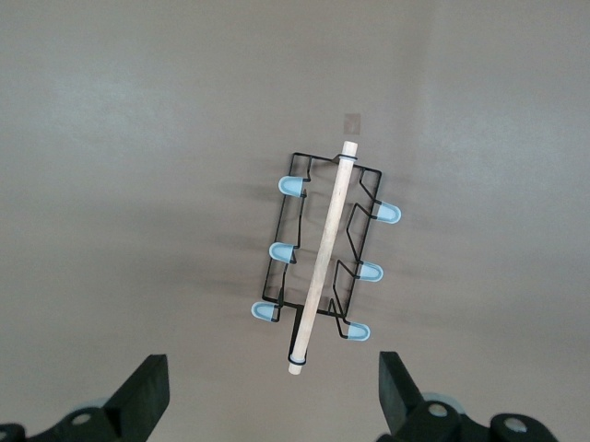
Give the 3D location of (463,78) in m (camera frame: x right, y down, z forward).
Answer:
(0.230, -0.203, 0.492)

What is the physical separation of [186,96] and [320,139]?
204 mm

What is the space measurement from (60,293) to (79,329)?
66mm

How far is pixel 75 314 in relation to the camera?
0.57 m

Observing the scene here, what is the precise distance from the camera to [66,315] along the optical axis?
573mm

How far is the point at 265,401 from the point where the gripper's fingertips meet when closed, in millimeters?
468

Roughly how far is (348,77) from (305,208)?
19.4 centimetres

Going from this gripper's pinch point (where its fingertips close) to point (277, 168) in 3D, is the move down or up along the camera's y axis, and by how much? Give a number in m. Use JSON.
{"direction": "up", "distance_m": 0.144}

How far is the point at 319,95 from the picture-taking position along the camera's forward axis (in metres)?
0.51

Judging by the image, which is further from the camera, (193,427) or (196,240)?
(193,427)

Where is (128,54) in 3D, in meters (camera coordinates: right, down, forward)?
(-0.246, -0.247, 0.514)

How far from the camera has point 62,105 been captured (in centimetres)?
52.9

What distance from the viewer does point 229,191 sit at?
1.746ft

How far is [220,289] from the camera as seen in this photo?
0.55 meters

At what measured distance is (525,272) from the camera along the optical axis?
0.52 meters

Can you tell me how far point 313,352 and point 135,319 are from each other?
28.8 cm

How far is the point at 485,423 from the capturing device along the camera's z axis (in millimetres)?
553

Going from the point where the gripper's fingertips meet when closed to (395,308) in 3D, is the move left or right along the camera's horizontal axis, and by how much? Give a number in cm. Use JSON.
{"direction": "right", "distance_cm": 15.8}

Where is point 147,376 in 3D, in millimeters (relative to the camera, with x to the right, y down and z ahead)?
(-55, 55, 130)

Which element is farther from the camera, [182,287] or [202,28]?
[182,287]

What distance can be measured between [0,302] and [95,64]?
410 mm

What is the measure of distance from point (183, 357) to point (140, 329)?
8.3 cm

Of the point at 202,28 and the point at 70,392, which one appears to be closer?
the point at 202,28

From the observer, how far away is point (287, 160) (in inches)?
20.51

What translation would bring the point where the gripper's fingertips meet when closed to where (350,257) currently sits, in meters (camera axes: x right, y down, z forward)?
(0.089, -0.014, 0.371)
